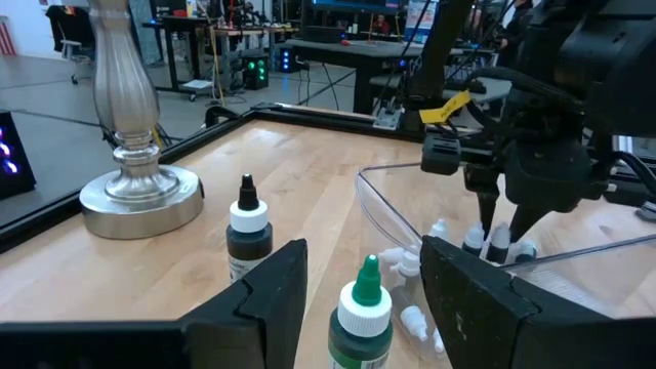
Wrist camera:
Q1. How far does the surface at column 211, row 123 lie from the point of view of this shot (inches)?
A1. Roughly 27.3 in

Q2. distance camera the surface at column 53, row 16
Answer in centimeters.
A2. Roughly 368.2 cm

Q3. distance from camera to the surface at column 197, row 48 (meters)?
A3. Roughly 3.641 m

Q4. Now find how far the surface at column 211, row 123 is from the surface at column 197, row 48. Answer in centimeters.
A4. Roughly 348.7 cm

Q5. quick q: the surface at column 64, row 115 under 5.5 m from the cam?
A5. Yes

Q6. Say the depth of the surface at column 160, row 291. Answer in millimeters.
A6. Roughly 284 mm

